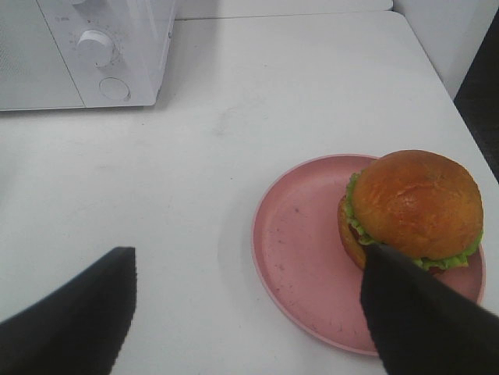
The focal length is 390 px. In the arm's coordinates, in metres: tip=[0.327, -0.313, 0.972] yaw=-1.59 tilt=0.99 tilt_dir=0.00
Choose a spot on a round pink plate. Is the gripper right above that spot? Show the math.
Round pink plate: pixel (300, 257)
Spot straight below the gripper: below the image
Error right in the image ~ 0.047 m
Error up in the image ~ 0.108 m
Image right, in the arm's axes = (cos(yaw), sin(yaw)) = (cos(-1.59), sin(-1.59)) = (-0.019, -1.000)
Image up, in the arm's axes = (-sin(yaw), cos(yaw)) = (1.000, -0.019)
Move = error right * image right + error up * image up = 0.047 * (-0.019, -1.000) + 0.108 * (1.000, -0.019) = (0.107, -0.049) m
Goal = tip + move = (0.327, -0.313) + (0.107, -0.049) = (0.434, -0.362) m
Length of the move = sqrt(0.107**2 + (-0.049)**2) = 0.118 m
Lined up (within 0.02 m)? 0.118 >= 0.02, so no
